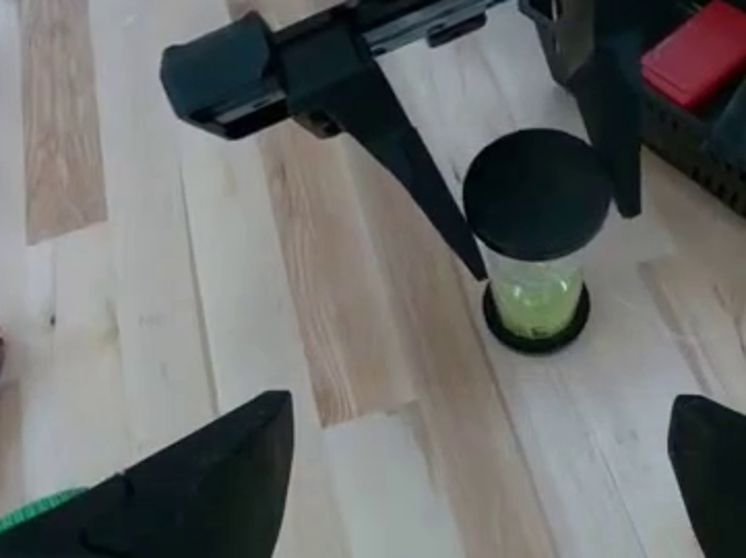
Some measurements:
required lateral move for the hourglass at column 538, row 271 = right
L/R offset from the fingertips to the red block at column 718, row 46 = 13.1 cm to the right
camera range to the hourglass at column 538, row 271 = 21.6 cm
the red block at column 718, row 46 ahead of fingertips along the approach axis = 24.8 cm
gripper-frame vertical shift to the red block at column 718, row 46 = 6.0 cm up
